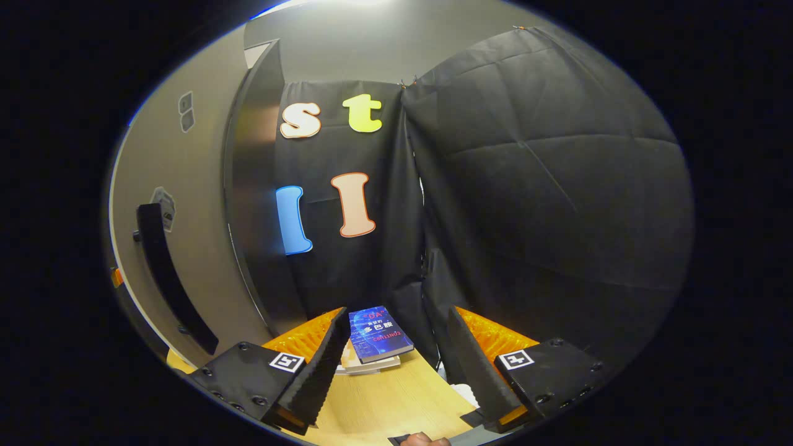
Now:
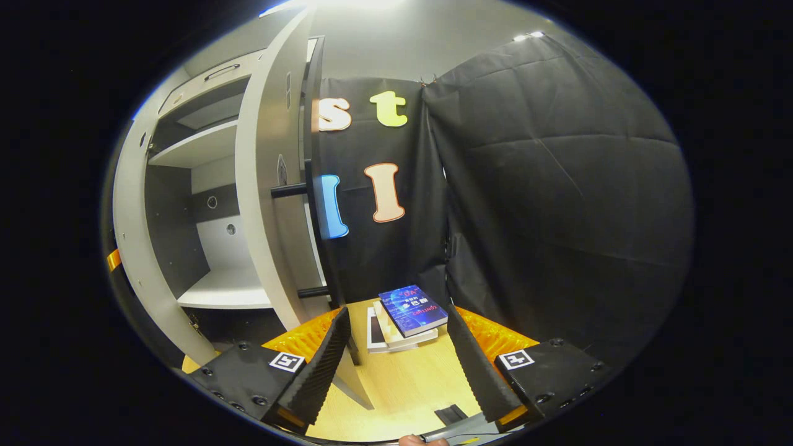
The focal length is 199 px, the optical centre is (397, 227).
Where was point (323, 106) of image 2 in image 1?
[291, 111]
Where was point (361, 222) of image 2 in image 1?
[327, 237]
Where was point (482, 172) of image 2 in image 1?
[459, 182]
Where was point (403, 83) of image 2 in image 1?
[380, 85]
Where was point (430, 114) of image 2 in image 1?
[407, 118]
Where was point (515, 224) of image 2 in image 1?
[495, 242]
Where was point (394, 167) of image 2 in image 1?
[364, 177]
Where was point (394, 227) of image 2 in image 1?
[365, 242]
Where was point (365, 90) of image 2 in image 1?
[339, 93]
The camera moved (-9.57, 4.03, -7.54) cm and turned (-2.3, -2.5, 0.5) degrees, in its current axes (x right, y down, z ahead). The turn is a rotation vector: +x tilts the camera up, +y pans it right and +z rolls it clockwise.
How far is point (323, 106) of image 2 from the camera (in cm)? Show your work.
In image 1: (291, 111)
Lens distortion: too large to triangulate
Estimated depth ≈ 73.6 cm
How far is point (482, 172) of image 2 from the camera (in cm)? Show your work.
In image 1: (459, 182)
Lens distortion: too large to triangulate
Estimated depth ≈ 72.1 cm
